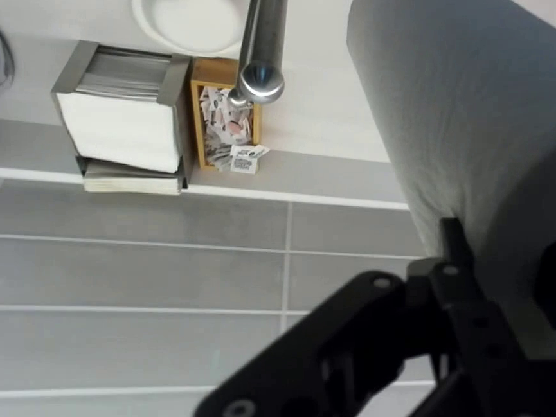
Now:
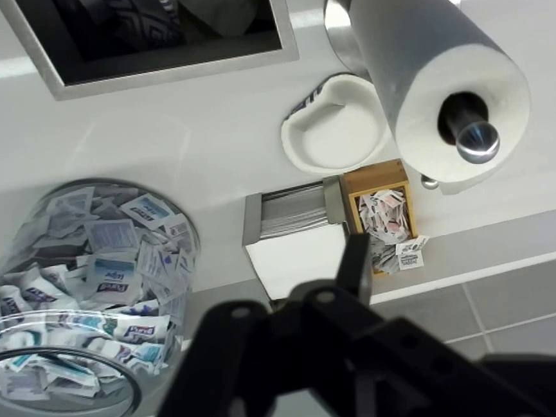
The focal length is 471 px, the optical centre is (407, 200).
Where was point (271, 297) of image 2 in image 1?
[81, 152]
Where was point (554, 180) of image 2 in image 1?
hidden
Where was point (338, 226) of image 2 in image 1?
[167, 108]
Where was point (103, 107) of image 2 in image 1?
out of view
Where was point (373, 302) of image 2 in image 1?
[190, 190]
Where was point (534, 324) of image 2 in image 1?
[335, 257]
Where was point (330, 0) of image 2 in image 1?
out of view
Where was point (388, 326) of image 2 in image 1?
on the gripper
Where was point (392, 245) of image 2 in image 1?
[228, 145]
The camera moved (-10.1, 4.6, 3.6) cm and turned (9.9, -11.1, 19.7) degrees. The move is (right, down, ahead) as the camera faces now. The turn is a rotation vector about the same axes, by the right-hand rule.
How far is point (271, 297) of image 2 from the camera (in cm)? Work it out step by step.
In image 1: (81, 152)
Lens distortion: small
Corrected for the turn = (81, 152) rotated by (-9.9, 11.1, -19.7) degrees = (212, 321)
Disparity in x = 212 - 271 = -59 px
Pixels from centre = 212 - 407 = -195 px
Depth = (focal length * move right - pixels from centre * move ahead) / disparity = (471 * (-10.1) - (-195) * 3.6) / (-59) = (-4757.1 - (-702)) / (-59) = -4055.1 / (-59) = 68.7 cm
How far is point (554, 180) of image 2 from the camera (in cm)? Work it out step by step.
In image 1: hidden, so can't triangulate
Estimated depth: about 81.6 cm
